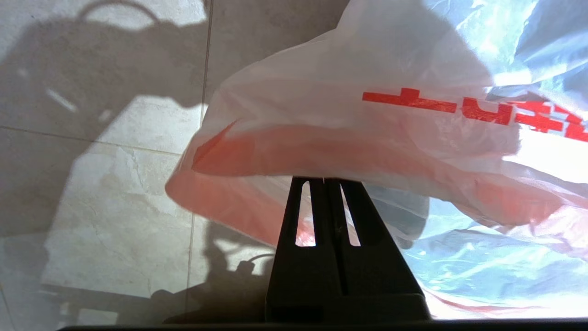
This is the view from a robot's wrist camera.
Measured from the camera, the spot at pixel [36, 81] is 35.7 centimetres away.
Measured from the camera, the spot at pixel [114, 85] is 36.3 centimetres away.
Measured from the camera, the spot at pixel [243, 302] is 55.8 centimetres away.
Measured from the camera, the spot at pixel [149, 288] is 52.5 centimetres away.
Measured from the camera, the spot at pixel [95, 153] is 40.3 centimetres away.
